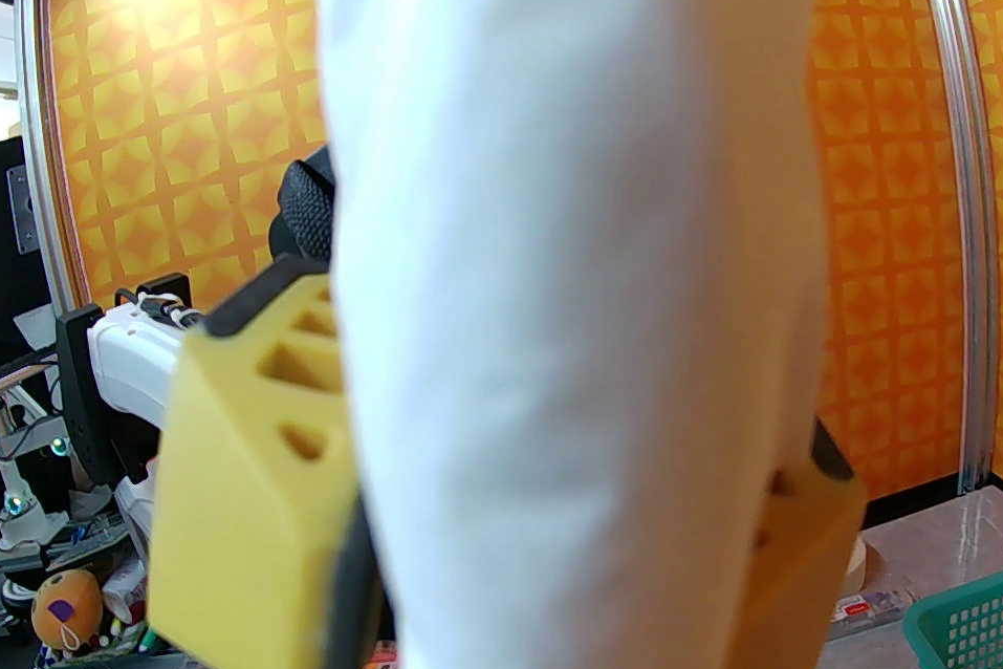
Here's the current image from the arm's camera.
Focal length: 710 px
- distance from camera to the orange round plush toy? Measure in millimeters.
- 674 mm
